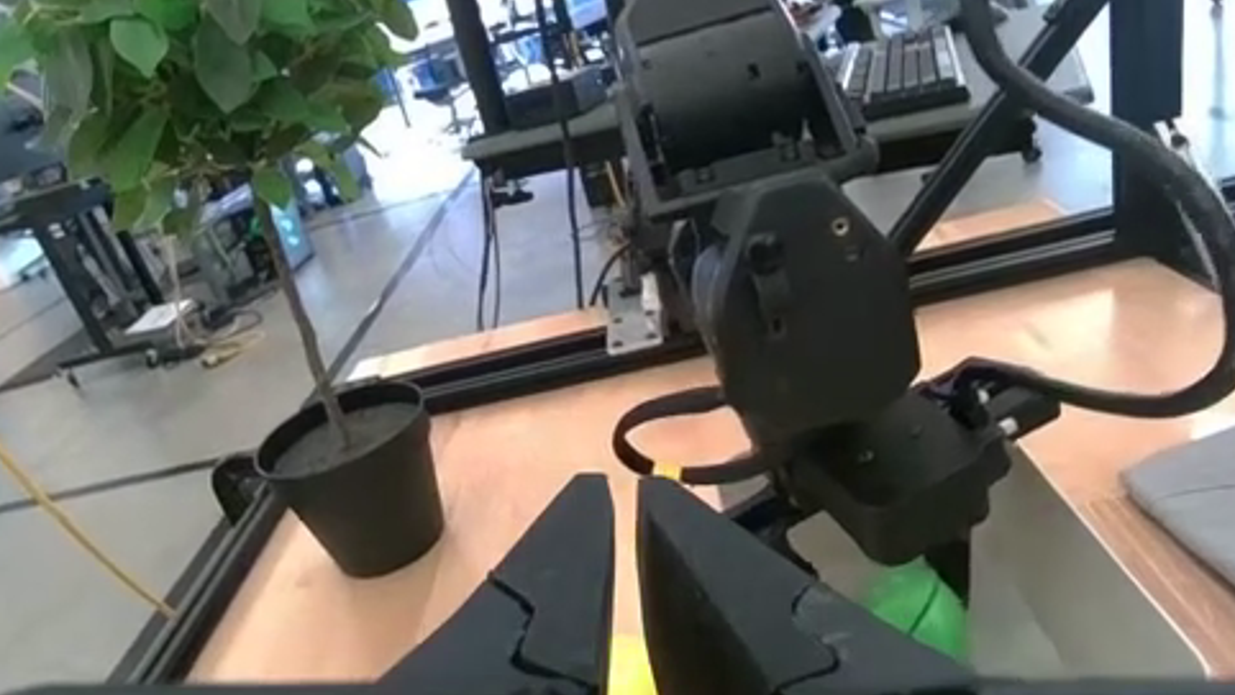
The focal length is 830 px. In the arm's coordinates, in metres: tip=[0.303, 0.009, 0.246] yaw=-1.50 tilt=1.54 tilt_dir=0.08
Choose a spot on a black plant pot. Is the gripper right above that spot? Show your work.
Black plant pot: pixel (359, 491)
Spot straight below the gripper: below the picture
Gap right in the picture ≈ -0.182 m
Gap up in the picture ≈ 0.362 m
Picture right, in the arm's axes = (cos(yaw), sin(yaw)) = (cos(-1.50), sin(-1.50)) = (0.071, -0.997)
Picture up, in the arm's axes = (-sin(yaw), cos(yaw)) = (0.997, 0.071)
Move = gap right * picture right + gap up * picture up = -0.182 * (0.071, -0.997) + 0.362 * (0.997, 0.071) = (0.348, 0.207) m
Goal = tip + move = (0.303, 0.009) + (0.348, 0.207) = (0.651, 0.216) m
Distance to move = sqrt(0.348^2 + 0.207^2) = 0.405 m
Lined up (within 0.02 m)? 0.405 >= 0.02, so no
